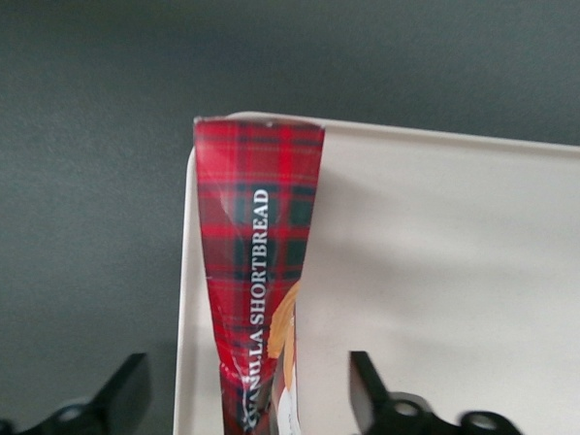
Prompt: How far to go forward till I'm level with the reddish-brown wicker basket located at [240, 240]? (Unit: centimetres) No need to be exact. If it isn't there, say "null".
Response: null

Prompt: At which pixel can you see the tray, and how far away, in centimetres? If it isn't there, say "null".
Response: [445, 291], 24 centimetres

